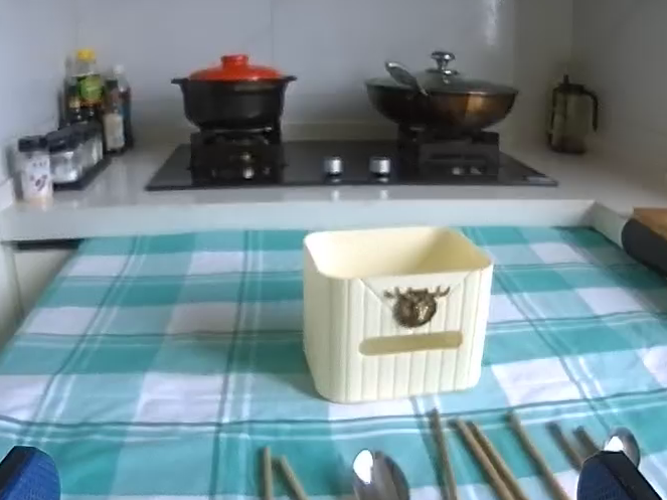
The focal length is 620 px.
Query: Any idea how wide the cream utensil holder at (x=395, y=303) is?
Result: Probably around 0.168 meters.
Query: Depth of the large spoon at (x=378, y=480) from the viewer?
Result: Close to 0.439 meters.
Query: Estimate the distance between the camera and the cream utensil holder at (x=395, y=303).
Result: Somewhere near 0.531 meters.
